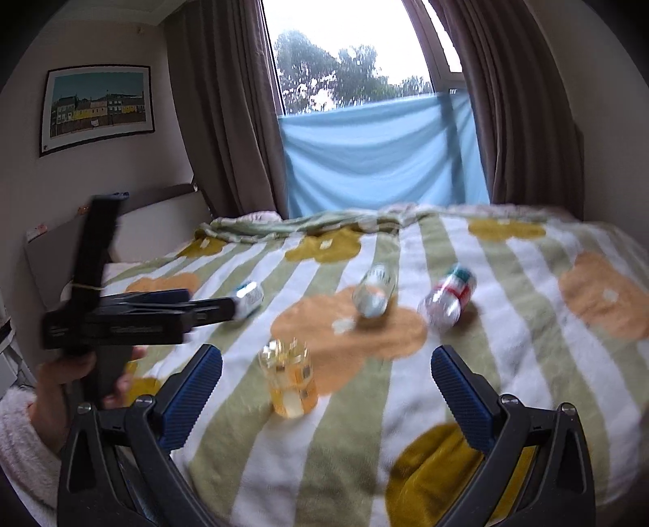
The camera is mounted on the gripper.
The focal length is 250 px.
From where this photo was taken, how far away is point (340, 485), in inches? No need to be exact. About 7 inches from the camera.
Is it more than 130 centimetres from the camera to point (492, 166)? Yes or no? no
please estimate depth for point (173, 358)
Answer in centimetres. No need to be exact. It's roughly 37 centimetres from the lens.
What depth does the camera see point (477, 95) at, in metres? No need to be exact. Roughly 0.76 metres.
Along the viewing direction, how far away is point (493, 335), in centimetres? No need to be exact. That's 29 centimetres.
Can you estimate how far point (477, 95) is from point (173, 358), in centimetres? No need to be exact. Somewhere around 144 centimetres.
